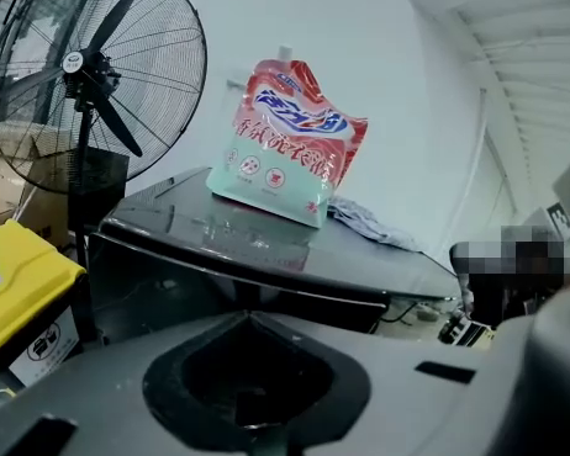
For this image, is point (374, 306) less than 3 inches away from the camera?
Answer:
no
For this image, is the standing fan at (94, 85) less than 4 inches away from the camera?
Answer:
no
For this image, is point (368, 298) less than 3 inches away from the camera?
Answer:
no
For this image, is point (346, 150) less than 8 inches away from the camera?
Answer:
no
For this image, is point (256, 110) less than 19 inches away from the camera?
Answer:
yes
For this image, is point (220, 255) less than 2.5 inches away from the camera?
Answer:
no
